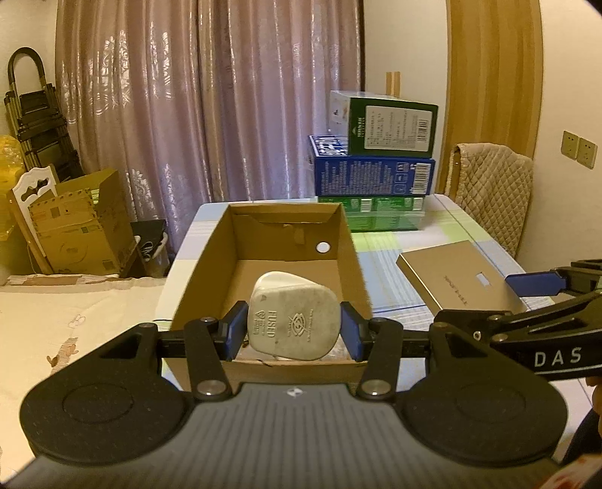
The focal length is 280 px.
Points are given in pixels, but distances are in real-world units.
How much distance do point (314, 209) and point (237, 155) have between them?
3.762 ft

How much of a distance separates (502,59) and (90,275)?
174.2cm

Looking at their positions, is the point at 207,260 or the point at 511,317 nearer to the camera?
the point at 511,317

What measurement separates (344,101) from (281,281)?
0.52 m

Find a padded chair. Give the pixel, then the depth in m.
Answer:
(493, 188), 0.777 m

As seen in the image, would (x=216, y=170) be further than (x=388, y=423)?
Yes

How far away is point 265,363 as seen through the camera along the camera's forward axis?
229mm

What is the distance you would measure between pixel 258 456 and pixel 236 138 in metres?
1.57

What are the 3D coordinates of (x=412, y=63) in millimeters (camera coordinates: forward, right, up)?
(828, 437, 649)

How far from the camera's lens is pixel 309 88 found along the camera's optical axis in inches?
52.99

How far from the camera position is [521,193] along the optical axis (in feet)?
2.58

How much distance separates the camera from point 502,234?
85.4 centimetres

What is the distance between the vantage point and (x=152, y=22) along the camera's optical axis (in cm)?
103.4

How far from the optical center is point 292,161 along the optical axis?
1.57 metres

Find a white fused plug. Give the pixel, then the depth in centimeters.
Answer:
(292,316), 13.6 centimeters

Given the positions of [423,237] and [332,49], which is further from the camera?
[332,49]

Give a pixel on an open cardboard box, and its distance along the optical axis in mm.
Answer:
(211, 260), 413 mm

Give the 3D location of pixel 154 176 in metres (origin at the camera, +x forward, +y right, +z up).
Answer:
(1.549, -0.857, 0.380)

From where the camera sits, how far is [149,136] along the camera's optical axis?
4.621 ft

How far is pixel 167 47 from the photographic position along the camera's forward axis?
1144 millimetres

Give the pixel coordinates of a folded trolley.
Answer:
[34,128]
